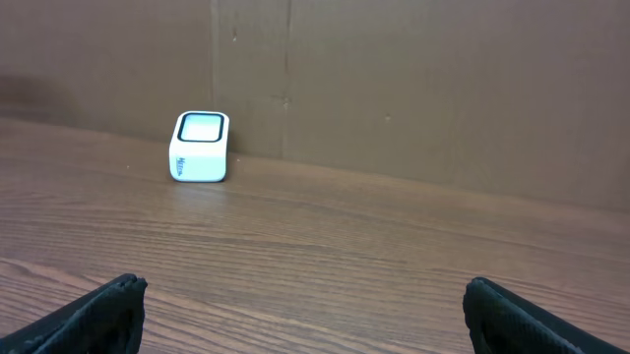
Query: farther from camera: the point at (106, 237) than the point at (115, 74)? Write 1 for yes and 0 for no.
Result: 0
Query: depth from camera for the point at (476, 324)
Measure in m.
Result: 0.088
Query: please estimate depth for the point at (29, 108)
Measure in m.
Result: 0.737
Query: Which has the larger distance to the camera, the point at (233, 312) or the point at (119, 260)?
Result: point at (119, 260)
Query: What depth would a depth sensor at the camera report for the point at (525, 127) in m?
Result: 0.546
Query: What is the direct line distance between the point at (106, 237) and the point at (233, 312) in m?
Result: 0.202
